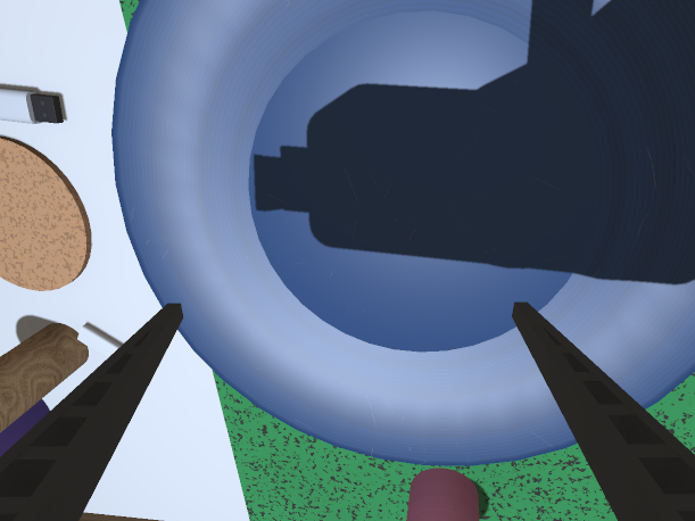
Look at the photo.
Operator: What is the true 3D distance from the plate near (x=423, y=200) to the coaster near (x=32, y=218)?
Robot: roughly 20.7 cm
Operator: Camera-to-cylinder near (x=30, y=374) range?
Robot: roughly 25.1 cm
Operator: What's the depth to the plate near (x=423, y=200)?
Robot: roughly 20.0 cm
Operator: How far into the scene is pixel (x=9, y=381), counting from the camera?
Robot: roughly 24.2 cm
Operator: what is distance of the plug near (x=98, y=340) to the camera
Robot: roughly 27.5 cm
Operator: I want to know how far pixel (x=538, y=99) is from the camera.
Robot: roughly 17.5 cm
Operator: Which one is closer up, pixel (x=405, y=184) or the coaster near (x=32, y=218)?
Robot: pixel (x=405, y=184)
